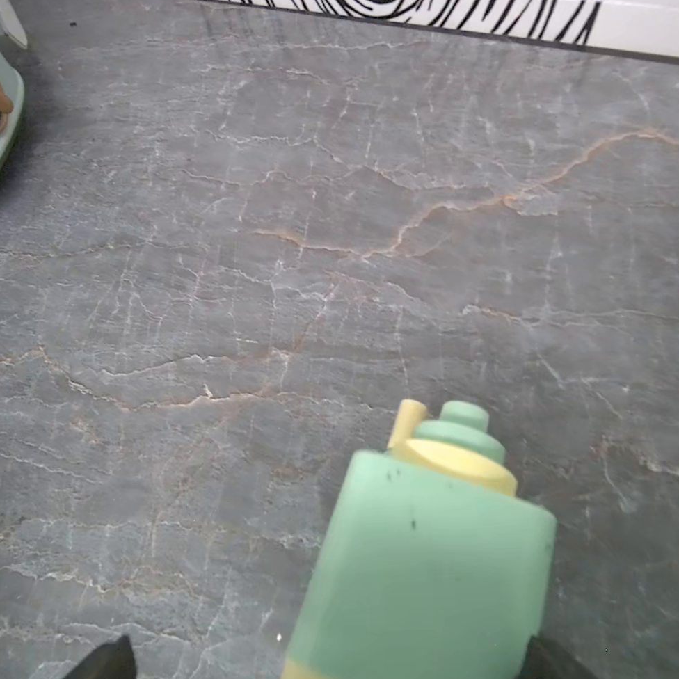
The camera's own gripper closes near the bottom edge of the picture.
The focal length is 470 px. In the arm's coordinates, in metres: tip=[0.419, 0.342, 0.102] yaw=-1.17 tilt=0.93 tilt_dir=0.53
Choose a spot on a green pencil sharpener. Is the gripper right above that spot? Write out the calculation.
Green pencil sharpener: at (421, 604)
Where the gripper would land: (337, 661)
Gap right in the image ≈ 0.019 m
Gap up in the image ≈ 0.011 m
Image right, in the arm's axes = (cos(yaw), sin(yaw)) = (cos(-1.17), sin(-1.17)) = (0.390, -0.921)
Image up, in the arm's axes = (-sin(yaw), cos(yaw)) = (0.921, 0.390)
Move = gap right · image right + gap up · image up = 0.019 · (0.390, -0.921) + 0.011 · (0.921, 0.390) = (0.018, -0.013) m
Goal = tip + move = (0.419, 0.342) + (0.018, -0.013) = (0.437, 0.329) m
Length of the move = √(0.018² + (-0.013)²) = 0.022 m
Lined up (within 0.02 m)? 0.022 ≥ 0.02, so no
